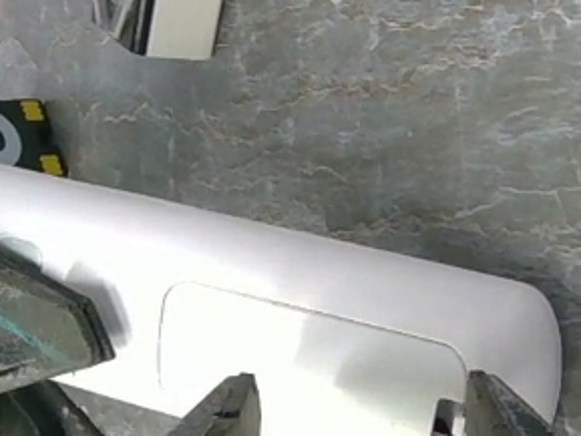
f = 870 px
Q1. Let me check the distance from the surface at 183,165 to the surface at 338,338. Reply in plain English.
A1. Taking depth into account, the surface at 183,165 and the surface at 338,338 are 0.124 m apart.

Q2. Camera-to-surface at 77,278 range? Reply in plain English.
A2. In camera coordinates, the surface at 77,278 has a depth of 0.176 m.

Q3. Need depth of the surface at 183,165 from the camera. Reply in plain English.
A3. The camera depth at the surface at 183,165 is 0.270 m.

